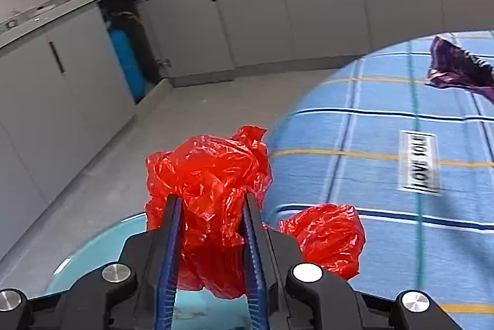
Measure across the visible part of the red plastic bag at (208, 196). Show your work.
True size: about 5.6 cm
Opposite edges: (207, 288), (209, 135)
Size in pixels = sqrt((209 - 207)^2 + (288 - 135)^2) = 153 px
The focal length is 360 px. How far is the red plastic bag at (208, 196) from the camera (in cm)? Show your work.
Distance from the camera = focal length * true size / size in pixels = 360 * 5.6 / 153 = 13.2 cm
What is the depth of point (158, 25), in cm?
221.3
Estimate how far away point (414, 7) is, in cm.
162.6
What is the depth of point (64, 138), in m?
1.524
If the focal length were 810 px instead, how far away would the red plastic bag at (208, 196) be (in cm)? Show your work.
Distance from the camera = focal length * true size / size in pixels = 810 * 5.6 / 153 = 29.6 cm
